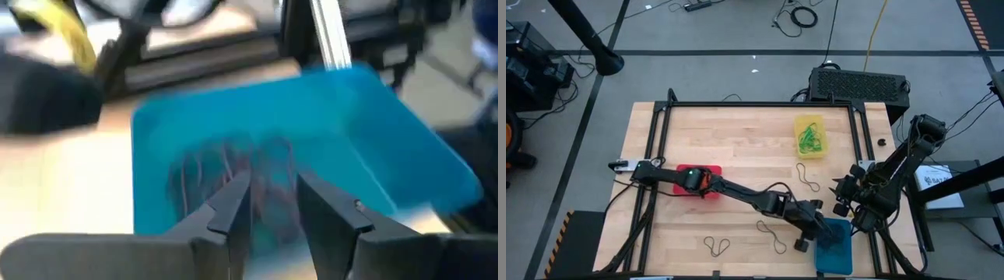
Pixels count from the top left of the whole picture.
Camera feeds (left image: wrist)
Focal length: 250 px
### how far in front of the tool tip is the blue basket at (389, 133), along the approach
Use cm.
The remaining forward travel before the fingers are even with the blue basket at (389, 133) is 9 cm.

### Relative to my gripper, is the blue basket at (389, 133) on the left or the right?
To line up with the blue basket at (389, 133), the gripper must shift right.

